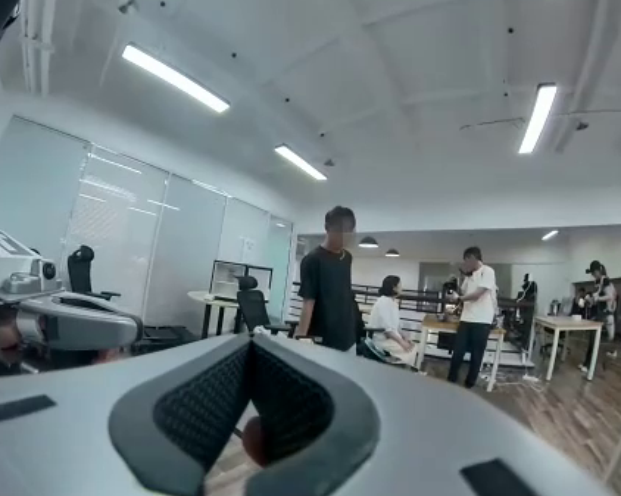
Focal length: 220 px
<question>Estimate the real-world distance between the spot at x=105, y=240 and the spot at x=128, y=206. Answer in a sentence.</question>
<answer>The direct distance between the spot at x=105, y=240 and the spot at x=128, y=206 works out to 55 centimeters.</answer>
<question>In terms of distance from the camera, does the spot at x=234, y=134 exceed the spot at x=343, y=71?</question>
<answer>yes</answer>
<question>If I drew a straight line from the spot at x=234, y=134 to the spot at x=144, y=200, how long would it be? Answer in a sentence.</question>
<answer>The distance of the spot at x=234, y=134 from the spot at x=144, y=200 is about 208 centimeters.</answer>
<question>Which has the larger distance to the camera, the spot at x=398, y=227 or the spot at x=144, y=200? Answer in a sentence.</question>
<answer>Of the spot at x=398, y=227 and the spot at x=144, y=200, the more remote from the camera is the spot at x=398, y=227.</answer>
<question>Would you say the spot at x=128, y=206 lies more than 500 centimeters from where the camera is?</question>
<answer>no</answer>
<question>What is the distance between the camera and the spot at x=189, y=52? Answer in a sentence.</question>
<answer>From the lens, the spot at x=189, y=52 is about 191 centimeters away.</answer>
